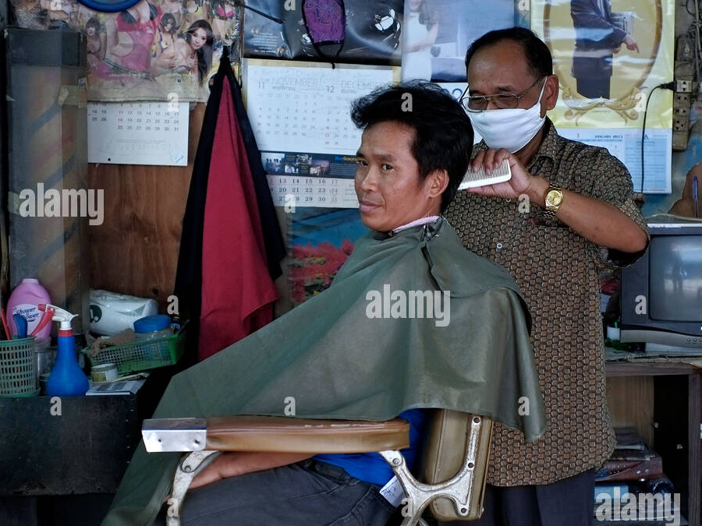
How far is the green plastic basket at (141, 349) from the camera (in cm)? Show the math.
Edges: (86, 355), (183, 341)
Actual size ≈ 27.5 cm
Size in pixels = √((183 - 86)² + (355 - 341)²) = 98 px
Focal length ≈ 1020 px
Depth = focal length · actual size / size in pixels = 1020 · 27.5 / 98 = 286.2 cm
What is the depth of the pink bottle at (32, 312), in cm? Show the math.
Edges: (37, 279), (37, 342)
Actual size ≈ 17.6 cm
Size in pixels = 342 - 279 = 63 px
Depth = focal length · actual size / size in pixels = 1020 · 17.6 / 63 = 285.0 cm
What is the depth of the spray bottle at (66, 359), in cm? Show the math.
Edges: (62, 308), (61, 397)
Actual size ≈ 23.1 cm
Size in pixels = √((62 - 61)² + (397 - 308)²) = 89 px
Depth = focal length · actual size / size in pixels = 1020 · 23.1 / 89 = 264.7 cm
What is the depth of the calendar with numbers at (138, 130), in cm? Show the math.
Edges: (87, 132), (188, 134)
Actual size ≈ 31.3 cm
Size in pixels = √((188 - 87)² + (134 - 132)²) = 101 px
Depth = focal length · actual size / size in pixels = 1020 · 31.3 / 101 = 316.1 cm
